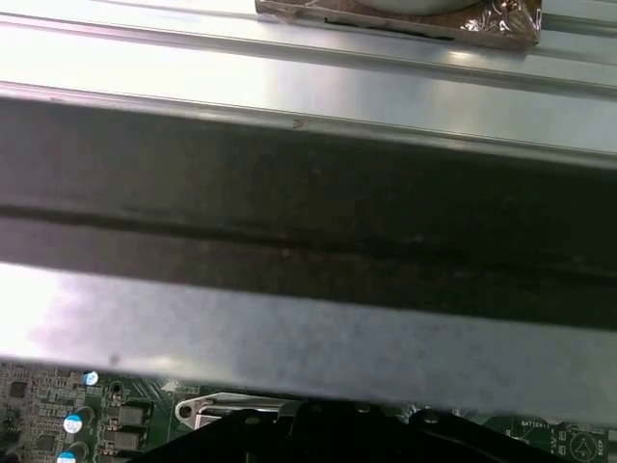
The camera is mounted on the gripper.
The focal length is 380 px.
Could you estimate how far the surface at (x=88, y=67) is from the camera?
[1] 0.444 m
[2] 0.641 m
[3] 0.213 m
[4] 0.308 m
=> [3]
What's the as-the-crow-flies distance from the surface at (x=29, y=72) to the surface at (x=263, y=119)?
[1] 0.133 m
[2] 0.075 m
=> [1]
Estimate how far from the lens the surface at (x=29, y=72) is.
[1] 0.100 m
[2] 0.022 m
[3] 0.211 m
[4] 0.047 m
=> [3]
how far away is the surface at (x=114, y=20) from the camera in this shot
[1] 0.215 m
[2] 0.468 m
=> [1]
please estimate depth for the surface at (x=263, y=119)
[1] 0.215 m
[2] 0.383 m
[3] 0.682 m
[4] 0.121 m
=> [1]
